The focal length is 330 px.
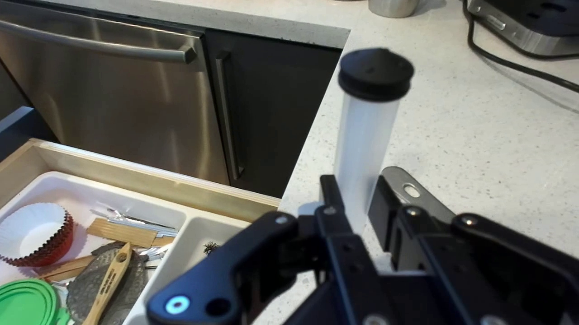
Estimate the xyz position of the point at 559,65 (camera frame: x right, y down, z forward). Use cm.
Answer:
(35.8, -13.2, 44.5)

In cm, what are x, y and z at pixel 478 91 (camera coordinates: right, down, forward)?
(22.4, -8.6, 39.8)

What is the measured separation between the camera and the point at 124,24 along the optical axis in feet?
2.083

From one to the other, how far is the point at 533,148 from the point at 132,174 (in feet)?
1.451

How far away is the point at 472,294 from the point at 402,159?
0.248 meters

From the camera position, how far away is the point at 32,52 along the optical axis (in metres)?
0.773

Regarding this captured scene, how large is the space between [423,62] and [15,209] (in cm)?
55.7

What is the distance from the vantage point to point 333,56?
0.566 m

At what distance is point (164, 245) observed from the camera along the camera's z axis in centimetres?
41.6

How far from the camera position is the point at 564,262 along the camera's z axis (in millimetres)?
98

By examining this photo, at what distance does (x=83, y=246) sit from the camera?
421 millimetres

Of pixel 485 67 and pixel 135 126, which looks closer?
pixel 485 67

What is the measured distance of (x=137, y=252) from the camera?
0.413 meters

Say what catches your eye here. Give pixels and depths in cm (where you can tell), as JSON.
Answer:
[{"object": "syringe", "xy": [365, 133], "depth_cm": 13.5}, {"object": "flat metal handle", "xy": [427, 201]}, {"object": "tabletop", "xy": [474, 148], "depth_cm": 32.7}]

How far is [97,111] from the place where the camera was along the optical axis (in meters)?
0.862

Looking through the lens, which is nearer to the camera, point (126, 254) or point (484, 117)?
point (484, 117)

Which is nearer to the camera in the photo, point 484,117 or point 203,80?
point 484,117

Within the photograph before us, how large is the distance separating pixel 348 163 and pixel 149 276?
33.7 cm
